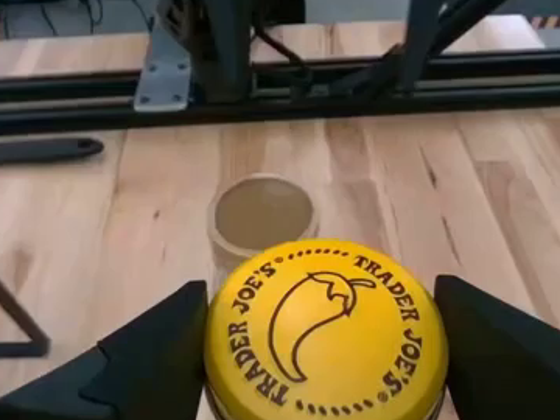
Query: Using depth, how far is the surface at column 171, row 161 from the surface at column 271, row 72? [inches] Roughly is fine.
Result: 6 in
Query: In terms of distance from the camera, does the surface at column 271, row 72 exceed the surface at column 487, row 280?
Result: yes
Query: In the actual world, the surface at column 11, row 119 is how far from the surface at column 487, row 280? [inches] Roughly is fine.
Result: 18 in
